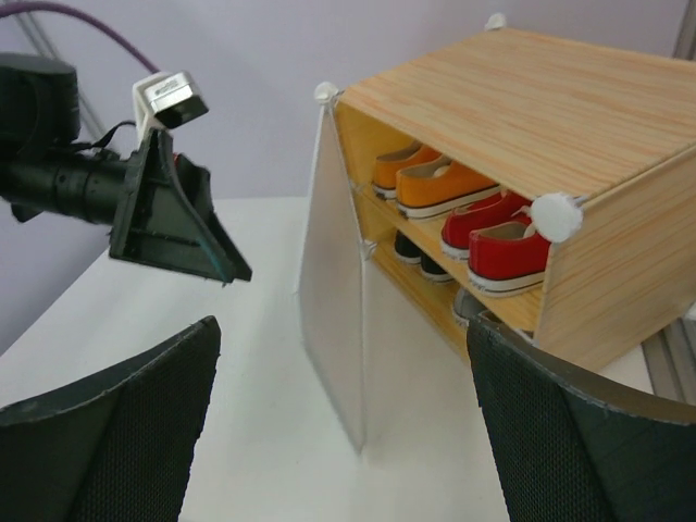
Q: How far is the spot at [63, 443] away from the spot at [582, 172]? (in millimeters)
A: 374 millimeters.
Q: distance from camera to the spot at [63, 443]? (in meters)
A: 0.066 meters.
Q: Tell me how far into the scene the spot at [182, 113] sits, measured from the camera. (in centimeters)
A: 36.3 centimeters.
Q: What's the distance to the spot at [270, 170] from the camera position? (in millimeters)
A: 1006 millimeters.
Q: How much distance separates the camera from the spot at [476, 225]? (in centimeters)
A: 50.6 centimeters.
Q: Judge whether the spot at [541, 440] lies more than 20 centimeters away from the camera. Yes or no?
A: No.
